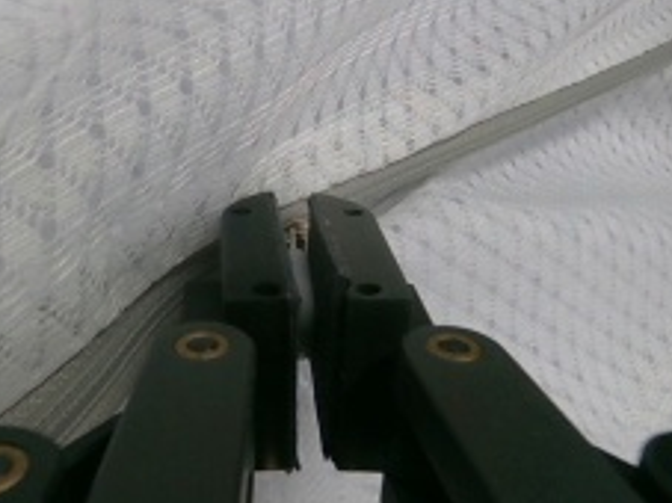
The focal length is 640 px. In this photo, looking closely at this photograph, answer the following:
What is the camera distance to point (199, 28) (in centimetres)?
12.8

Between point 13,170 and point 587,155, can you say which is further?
point 587,155

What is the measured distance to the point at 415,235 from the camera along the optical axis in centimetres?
14.6

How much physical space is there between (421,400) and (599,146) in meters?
0.148

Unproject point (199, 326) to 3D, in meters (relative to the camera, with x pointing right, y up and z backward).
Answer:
(-0.017, -0.009, -0.078)

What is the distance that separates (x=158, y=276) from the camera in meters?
0.103

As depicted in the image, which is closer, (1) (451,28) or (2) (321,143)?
(2) (321,143)

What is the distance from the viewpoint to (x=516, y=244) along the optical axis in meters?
0.168

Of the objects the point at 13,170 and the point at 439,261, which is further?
the point at 439,261

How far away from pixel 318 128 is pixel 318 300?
5.6 cm

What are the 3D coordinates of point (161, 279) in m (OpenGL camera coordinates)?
(-0.029, -0.005, -0.104)

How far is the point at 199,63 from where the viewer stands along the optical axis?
12.6 cm

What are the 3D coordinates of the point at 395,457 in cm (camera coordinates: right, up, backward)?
(0.7, -2.5, -8.0)

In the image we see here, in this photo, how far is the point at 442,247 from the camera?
15.0 centimetres

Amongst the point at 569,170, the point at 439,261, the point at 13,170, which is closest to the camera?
the point at 13,170

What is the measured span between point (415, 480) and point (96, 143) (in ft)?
0.250

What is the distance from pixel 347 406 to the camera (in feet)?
0.280

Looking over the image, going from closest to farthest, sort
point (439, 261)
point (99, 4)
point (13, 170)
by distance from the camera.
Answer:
point (13, 170)
point (99, 4)
point (439, 261)

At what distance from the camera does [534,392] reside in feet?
0.229

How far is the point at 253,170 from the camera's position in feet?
0.415

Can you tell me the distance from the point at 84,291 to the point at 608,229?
0.147m

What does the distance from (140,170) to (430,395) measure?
0.223 feet

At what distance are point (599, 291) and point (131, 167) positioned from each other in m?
0.129
